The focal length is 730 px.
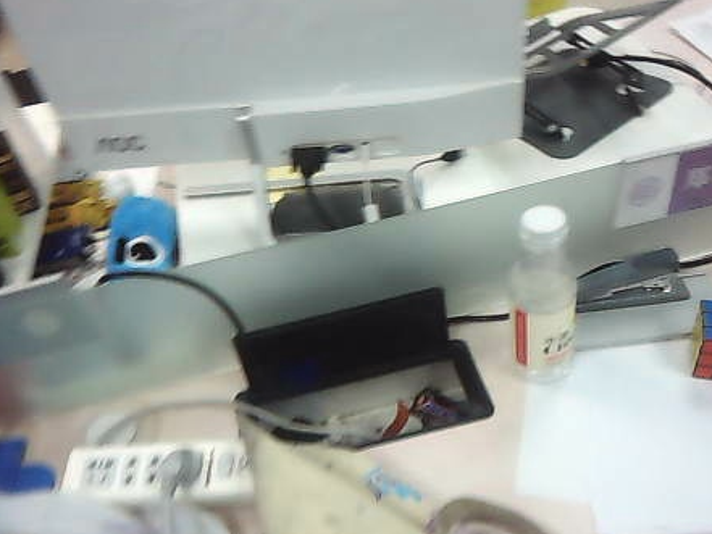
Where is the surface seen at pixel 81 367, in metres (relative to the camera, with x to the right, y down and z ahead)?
(-0.293, 0.107, 0.786)

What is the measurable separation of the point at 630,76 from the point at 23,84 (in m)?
1.859

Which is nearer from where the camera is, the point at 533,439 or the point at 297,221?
the point at 533,439

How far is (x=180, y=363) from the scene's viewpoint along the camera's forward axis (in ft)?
2.659

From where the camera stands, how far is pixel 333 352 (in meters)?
0.778

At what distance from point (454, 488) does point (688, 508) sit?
0.207 m

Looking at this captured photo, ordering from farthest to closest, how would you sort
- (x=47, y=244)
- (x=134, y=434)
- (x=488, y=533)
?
(x=47, y=244) > (x=134, y=434) > (x=488, y=533)

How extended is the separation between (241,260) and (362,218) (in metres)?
0.180

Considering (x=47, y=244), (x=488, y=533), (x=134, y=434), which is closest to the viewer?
(x=488, y=533)

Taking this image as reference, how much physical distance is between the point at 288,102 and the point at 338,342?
0.277m

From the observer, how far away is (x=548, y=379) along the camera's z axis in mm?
754

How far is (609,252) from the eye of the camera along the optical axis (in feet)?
2.694

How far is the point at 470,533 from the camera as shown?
646 mm

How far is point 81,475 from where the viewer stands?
27.92 inches

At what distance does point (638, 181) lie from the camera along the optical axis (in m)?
0.758

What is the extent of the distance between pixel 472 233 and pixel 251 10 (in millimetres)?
319

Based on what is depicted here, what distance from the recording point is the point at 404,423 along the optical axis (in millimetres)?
751

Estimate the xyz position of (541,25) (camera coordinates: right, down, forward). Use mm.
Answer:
(256, -333, 1033)

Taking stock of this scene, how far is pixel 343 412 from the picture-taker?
2.545 ft

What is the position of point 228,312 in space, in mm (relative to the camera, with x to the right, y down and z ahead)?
(-132, 47, 757)

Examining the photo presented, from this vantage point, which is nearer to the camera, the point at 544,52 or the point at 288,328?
the point at 288,328

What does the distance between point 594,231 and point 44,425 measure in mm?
640
